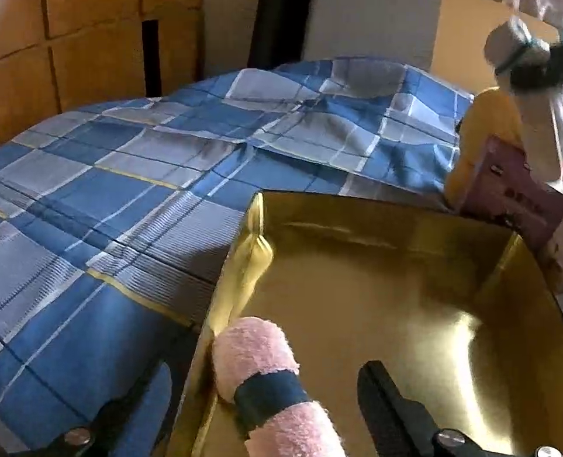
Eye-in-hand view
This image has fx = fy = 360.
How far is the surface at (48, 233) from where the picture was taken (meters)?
Looks like 0.337 m.
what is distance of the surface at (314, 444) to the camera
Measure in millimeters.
The surface at (314, 444) sits about 157 mm away.
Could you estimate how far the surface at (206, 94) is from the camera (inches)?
Looks like 28.0 in.
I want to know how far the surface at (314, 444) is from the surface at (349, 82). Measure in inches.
29.7 in
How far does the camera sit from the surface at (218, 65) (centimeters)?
Roughly 135.2 cm.
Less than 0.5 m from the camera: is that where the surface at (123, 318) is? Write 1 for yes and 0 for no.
1
